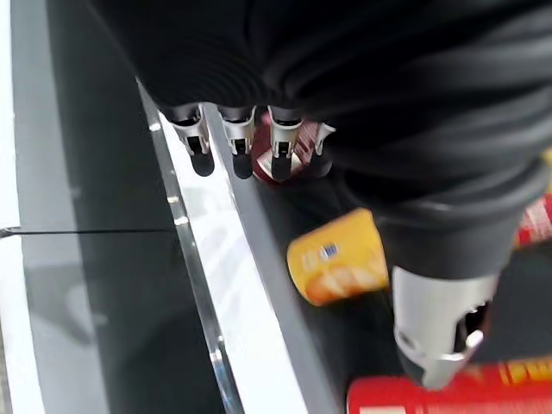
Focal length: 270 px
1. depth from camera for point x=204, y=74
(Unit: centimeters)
Approximately 7.3 centimeters.
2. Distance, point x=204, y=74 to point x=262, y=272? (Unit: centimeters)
Approximately 15.7 centimeters.
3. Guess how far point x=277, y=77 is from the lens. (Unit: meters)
Approximately 0.060 meters.
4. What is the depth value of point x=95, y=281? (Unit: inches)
Approximately 16.9 inches.
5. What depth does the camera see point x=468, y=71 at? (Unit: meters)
Approximately 0.038 meters.
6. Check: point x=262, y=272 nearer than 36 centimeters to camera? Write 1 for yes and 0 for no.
1
